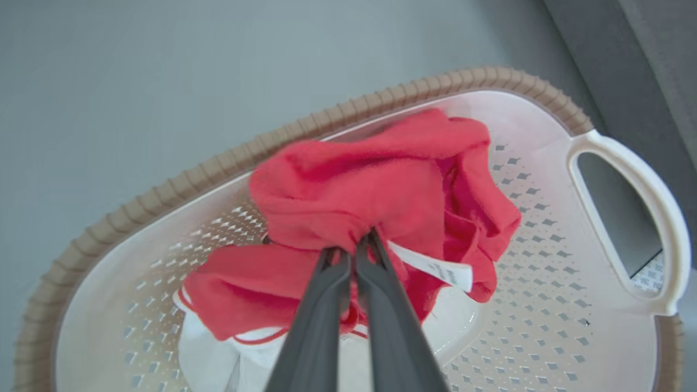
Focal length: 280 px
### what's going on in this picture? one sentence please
a gripper is holding a piece of red fabric with a white tag over a white plastic laundry basket with a tan rim.

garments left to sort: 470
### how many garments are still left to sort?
there are 470 garments left to sort.

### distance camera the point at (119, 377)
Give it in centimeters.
13.7 centimetres

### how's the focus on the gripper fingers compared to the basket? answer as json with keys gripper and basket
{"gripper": "blurry", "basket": "fairly sharp"}

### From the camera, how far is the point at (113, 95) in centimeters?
24.9 centimetres

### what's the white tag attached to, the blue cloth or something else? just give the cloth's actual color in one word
red

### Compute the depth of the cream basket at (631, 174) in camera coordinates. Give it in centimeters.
13.6 centimetres

